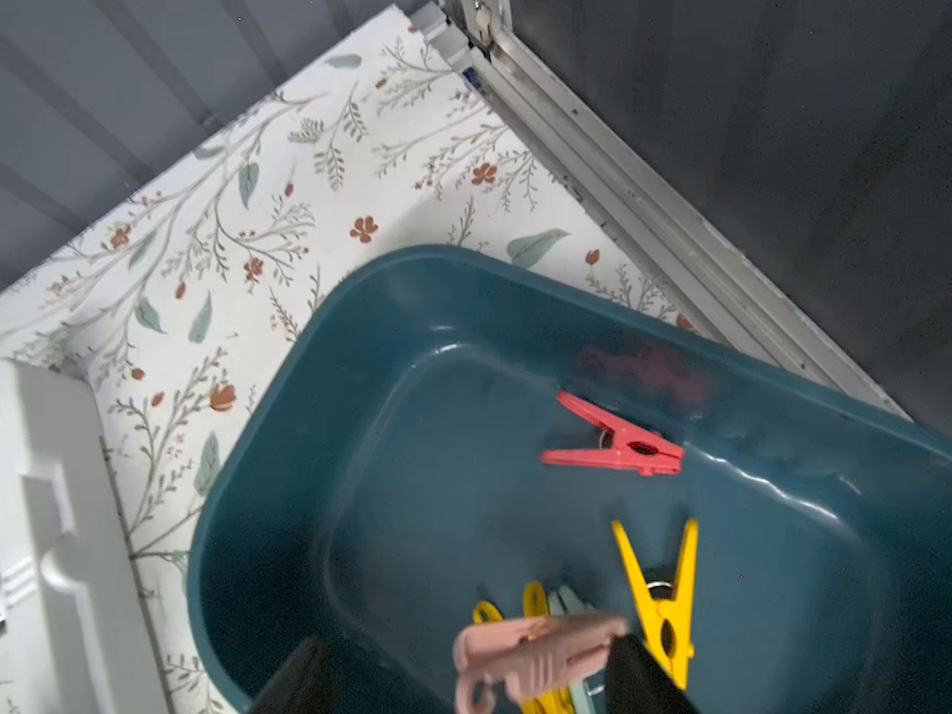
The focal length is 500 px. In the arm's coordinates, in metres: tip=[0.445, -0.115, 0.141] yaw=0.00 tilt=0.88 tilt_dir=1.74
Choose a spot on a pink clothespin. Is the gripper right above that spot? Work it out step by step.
Pink clothespin: at (526, 653)
Where the gripper would land: (518, 647)
Error right in the image ~ 0.002 m
Error up in the image ~ -0.002 m
Image right, in the arm's axes = (cos(yaw), sin(yaw)) = (cos(0.00), sin(0.00)) = (1.000, 0.000)
Image up, in the arm's axes = (-sin(yaw), cos(yaw)) = (0.000, 1.000)
Move = error right * image right + error up * image up = 0.002 * (1.000, 0.000) + (-0.002) * (0.000, 1.000) = (0.002, -0.002) m
Goal = tip + move = (0.445, -0.115) + (0.002, -0.002) = (0.447, -0.117) m
Length of the move = sqrt(0.002**2 + (-0.002)**2) = 0.003 m
Lined up (within 0.02 m)? 0.003 < 0.02, so yes
